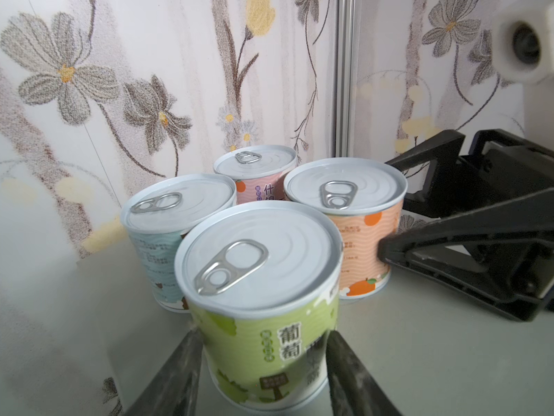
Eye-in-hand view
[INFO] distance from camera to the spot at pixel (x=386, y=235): 13.5cm
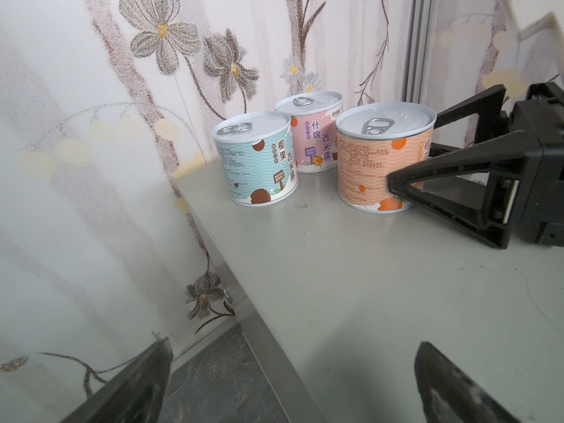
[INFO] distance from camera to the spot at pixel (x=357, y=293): 14.7cm
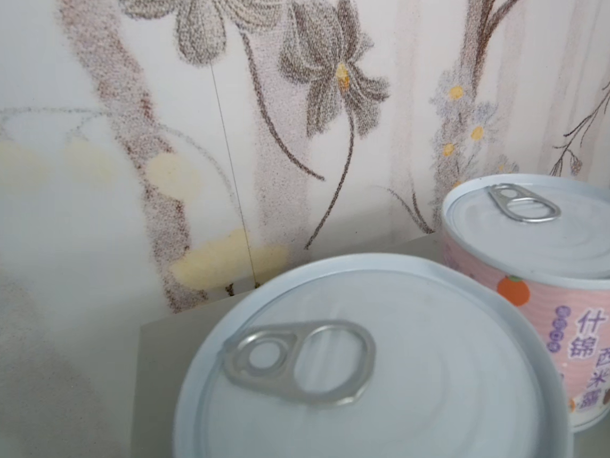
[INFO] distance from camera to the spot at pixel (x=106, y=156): 25.3cm
